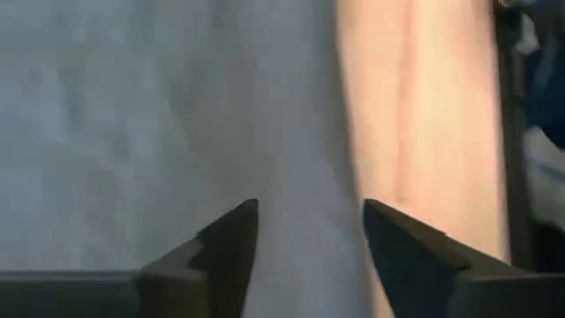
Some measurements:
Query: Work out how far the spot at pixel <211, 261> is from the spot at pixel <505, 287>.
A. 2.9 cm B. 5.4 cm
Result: B
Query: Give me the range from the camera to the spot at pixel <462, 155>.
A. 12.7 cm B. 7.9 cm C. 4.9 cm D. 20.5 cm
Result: D
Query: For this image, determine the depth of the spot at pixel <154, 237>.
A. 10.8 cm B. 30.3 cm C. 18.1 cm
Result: C
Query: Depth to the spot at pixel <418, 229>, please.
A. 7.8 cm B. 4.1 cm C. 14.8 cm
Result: A
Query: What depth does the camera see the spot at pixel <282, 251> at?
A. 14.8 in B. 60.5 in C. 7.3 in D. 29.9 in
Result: C
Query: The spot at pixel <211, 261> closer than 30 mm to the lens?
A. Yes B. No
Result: B
